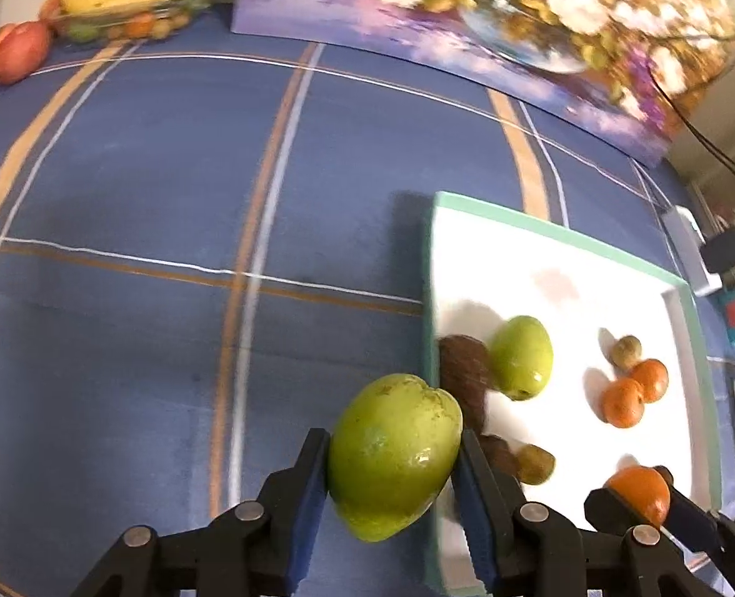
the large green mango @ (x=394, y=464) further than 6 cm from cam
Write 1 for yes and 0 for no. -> 1
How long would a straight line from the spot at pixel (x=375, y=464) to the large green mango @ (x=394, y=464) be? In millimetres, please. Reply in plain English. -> The segment joining the spot at pixel (x=375, y=464) and the large green mango @ (x=394, y=464) has a length of 4 mm.
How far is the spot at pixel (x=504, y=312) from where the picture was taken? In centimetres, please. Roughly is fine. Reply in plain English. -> The distance from the camera to the spot at pixel (x=504, y=312) is 23 cm.
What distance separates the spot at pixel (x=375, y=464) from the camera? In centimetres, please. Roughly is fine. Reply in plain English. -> Seen from the camera, the spot at pixel (x=375, y=464) lies at a depth of 8 cm.
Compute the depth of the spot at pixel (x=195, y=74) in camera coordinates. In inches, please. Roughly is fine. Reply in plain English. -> The spot at pixel (x=195, y=74) lies at roughly 11 in from the camera.
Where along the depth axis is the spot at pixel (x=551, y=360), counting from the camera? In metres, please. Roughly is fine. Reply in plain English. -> The camera is separated from the spot at pixel (x=551, y=360) by 0.19 m.
